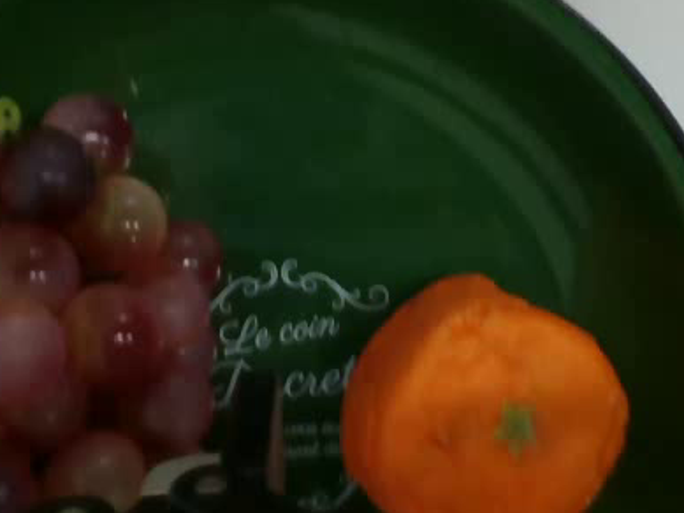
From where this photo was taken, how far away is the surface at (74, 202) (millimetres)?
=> 216 millimetres
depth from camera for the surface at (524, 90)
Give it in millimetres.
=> 244 millimetres
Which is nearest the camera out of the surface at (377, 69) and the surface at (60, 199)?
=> The surface at (60, 199)
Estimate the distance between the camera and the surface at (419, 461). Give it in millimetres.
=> 213 millimetres
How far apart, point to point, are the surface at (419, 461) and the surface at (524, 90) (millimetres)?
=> 89 millimetres
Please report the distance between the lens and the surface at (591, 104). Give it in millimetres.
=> 239 millimetres
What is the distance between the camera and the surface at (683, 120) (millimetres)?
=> 261 millimetres
